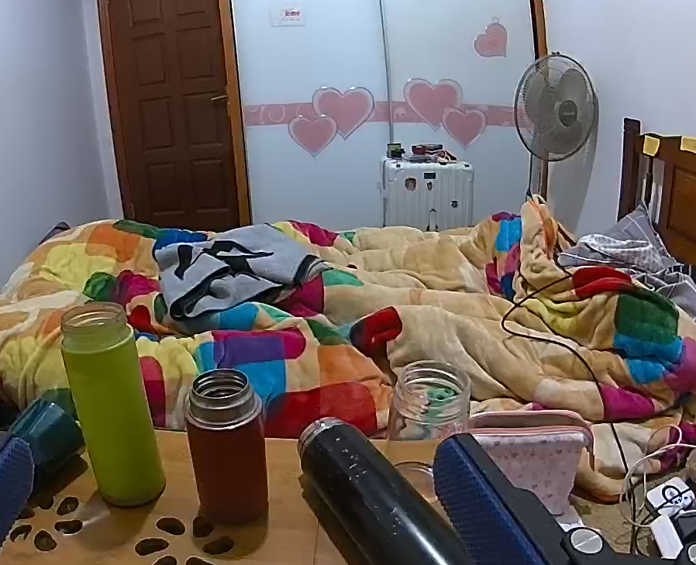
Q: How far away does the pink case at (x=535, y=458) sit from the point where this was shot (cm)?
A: 55.8 centimetres
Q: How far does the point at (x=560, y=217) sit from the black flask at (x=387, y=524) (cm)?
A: 219.5 centimetres
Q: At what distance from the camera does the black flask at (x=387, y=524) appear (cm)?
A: 30.5 centimetres
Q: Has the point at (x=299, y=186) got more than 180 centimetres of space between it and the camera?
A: yes
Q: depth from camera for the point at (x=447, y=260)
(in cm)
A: 113.3 centimetres
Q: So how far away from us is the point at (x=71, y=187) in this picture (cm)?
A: 235.2 centimetres
